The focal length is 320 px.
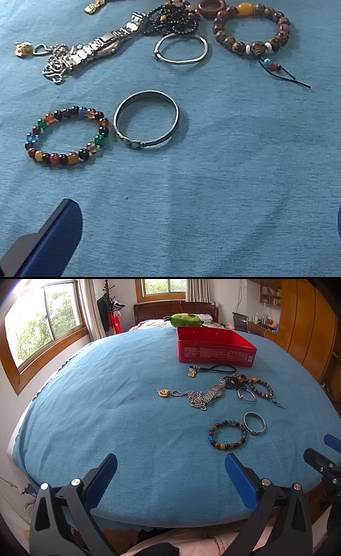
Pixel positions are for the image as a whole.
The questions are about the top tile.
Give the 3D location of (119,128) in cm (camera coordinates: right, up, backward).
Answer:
(-3.8, 0.7, -23.6)

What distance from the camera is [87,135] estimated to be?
0.238 metres

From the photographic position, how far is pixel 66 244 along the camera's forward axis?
3.98 inches

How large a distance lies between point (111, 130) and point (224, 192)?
0.097m

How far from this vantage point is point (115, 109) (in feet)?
0.812

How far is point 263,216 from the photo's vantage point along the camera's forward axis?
18.0 cm

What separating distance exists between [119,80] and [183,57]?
58 mm

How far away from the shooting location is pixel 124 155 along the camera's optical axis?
222 millimetres

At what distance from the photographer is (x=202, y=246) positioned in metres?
0.176

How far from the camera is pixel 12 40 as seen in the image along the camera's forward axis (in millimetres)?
342

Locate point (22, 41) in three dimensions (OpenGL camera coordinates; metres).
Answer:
(-0.179, 0.110, -0.336)

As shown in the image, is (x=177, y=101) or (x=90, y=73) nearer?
(x=177, y=101)

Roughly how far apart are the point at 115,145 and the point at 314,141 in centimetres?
14.0

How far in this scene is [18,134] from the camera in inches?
9.92

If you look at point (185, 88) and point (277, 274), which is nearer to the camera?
point (277, 274)

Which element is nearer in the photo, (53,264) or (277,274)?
(53,264)

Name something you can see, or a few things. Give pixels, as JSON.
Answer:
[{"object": "thin silver bangle", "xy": [181, 48]}, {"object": "multicoloured bead bracelet", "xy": [67, 136]}, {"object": "brown bead bracelet", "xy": [250, 28]}]

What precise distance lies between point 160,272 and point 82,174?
0.088 m
